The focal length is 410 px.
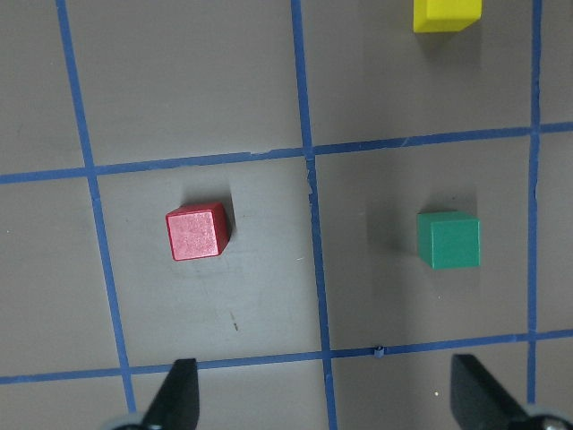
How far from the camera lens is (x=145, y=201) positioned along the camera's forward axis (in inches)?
18.22

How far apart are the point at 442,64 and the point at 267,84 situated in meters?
0.185

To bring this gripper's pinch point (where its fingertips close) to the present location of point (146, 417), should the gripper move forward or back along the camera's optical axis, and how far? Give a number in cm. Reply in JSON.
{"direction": "back", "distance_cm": 4.9}

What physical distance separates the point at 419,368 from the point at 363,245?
0.550 ft

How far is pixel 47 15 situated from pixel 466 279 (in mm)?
536

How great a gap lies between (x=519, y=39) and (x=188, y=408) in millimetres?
469

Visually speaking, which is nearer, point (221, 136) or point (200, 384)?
point (221, 136)

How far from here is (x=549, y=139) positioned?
17.53 inches

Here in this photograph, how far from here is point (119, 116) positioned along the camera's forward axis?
0.446m

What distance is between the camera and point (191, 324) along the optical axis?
48.8cm

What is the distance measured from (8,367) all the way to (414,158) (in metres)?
0.540

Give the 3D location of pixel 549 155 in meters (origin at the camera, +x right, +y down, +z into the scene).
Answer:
(0.281, -0.064, 0.448)

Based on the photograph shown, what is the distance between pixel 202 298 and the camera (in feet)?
1.582

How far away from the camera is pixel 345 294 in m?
0.479

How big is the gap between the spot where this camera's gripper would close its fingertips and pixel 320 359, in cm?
35.3

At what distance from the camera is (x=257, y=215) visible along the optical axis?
1.523 ft

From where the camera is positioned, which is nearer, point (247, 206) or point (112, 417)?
point (247, 206)

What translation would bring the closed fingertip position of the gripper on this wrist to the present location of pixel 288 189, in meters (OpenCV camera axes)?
(-0.014, -0.086, 0.298)

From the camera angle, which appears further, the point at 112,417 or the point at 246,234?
the point at 112,417

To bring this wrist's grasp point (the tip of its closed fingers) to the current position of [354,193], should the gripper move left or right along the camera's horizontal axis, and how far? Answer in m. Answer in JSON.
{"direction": "right", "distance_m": 0.059}

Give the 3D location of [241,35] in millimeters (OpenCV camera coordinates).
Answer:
(-51, -186, 430)

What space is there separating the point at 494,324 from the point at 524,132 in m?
0.221

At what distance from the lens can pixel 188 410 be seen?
132mm

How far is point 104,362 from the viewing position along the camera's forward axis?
0.497 m

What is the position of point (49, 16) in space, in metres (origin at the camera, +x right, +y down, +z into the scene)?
(-0.251, -0.206, 0.429)
